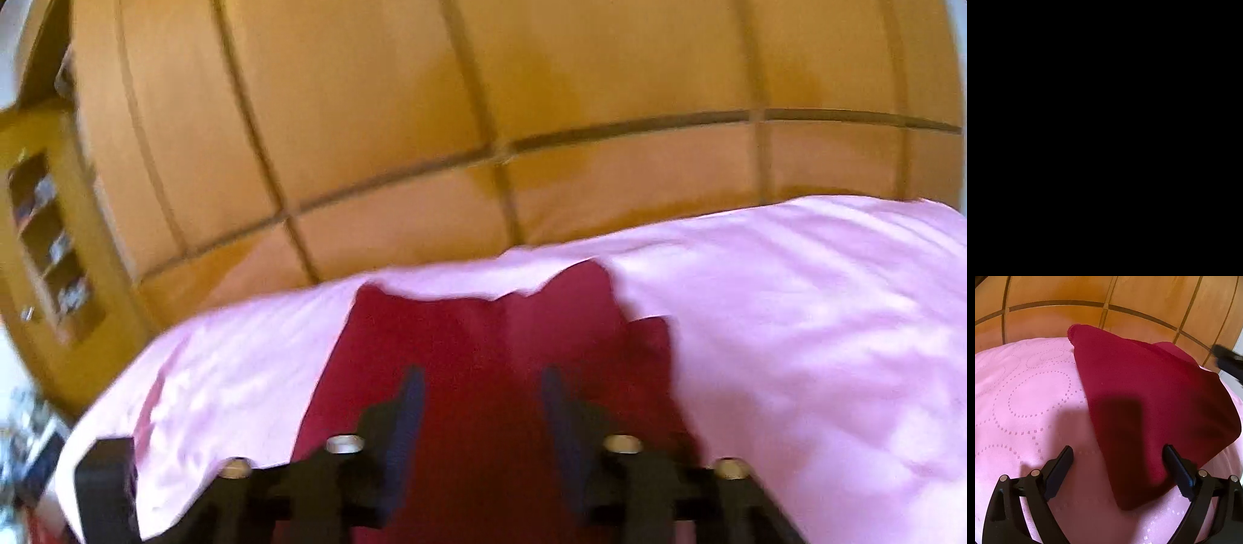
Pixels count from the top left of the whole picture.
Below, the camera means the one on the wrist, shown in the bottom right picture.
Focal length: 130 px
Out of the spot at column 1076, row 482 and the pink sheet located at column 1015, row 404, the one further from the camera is the pink sheet located at column 1015, row 404.
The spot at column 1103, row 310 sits 359 millimetres from the camera.
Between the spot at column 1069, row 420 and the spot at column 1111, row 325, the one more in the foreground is the spot at column 1069, row 420.
